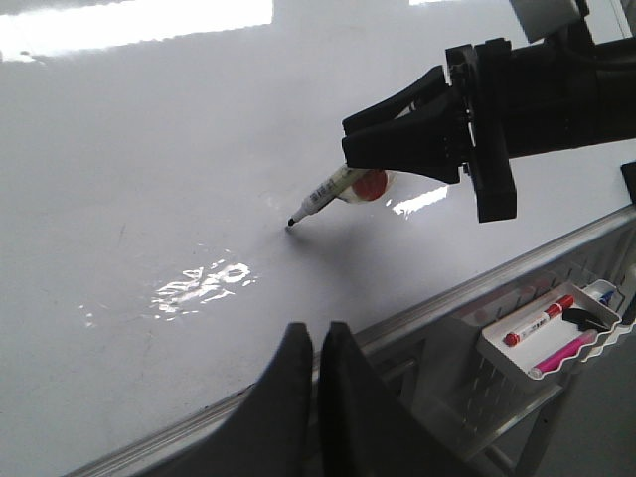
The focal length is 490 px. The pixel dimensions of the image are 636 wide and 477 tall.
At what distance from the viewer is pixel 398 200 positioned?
1.389 feet

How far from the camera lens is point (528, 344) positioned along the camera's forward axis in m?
0.612

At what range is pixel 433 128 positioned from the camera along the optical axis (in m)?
0.276

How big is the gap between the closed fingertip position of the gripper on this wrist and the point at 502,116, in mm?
194

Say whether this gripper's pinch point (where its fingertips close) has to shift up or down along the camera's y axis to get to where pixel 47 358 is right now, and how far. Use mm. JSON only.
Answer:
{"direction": "down", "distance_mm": 46}

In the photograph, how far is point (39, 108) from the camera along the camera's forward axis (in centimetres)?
29.5

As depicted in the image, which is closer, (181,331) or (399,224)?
(181,331)

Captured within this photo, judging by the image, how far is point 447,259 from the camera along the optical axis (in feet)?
1.453

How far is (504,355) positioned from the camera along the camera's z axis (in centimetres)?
57.4

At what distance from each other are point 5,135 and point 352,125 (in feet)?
0.674

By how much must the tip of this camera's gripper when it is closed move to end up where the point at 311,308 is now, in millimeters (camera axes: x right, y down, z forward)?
(-5, 35, 252)

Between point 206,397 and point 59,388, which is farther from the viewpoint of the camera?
point 206,397

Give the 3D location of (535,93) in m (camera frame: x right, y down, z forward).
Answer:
(0.112, -0.064, 0.255)

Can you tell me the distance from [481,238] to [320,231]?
17.7 cm

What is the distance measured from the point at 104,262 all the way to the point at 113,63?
0.129 m

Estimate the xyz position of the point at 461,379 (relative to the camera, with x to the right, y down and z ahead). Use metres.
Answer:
(0.183, 0.205, 0.630)

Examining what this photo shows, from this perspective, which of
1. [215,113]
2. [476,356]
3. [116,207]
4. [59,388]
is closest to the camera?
[59,388]

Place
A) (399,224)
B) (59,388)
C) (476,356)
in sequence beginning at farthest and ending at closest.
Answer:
(476,356) > (399,224) > (59,388)

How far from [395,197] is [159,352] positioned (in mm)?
225

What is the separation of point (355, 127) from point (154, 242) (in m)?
0.150

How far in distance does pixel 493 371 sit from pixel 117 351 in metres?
0.543

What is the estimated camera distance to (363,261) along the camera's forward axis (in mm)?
398

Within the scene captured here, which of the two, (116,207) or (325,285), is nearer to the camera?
(116,207)

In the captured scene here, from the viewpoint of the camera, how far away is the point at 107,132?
31.2 cm

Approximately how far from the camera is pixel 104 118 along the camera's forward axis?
1.025ft

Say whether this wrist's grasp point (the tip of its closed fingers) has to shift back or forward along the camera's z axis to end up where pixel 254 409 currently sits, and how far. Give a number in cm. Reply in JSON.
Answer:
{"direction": "back", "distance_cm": 4.1}

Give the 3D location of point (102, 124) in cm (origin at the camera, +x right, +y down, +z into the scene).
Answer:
(-13.6, -5.9, 31.1)
